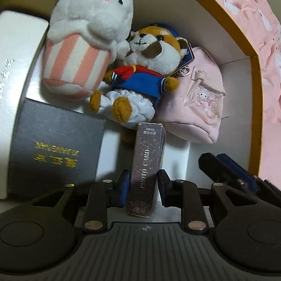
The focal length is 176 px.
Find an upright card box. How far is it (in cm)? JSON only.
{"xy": [146, 163], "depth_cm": 14.1}
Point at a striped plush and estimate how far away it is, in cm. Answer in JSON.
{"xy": [84, 45], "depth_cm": 11.4}
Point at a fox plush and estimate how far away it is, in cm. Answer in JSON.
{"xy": [145, 69], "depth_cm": 16.0}
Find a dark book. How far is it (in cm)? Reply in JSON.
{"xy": [56, 144], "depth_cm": 12.5}
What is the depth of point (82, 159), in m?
0.138
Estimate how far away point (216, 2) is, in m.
0.130
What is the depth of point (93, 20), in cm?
10.6
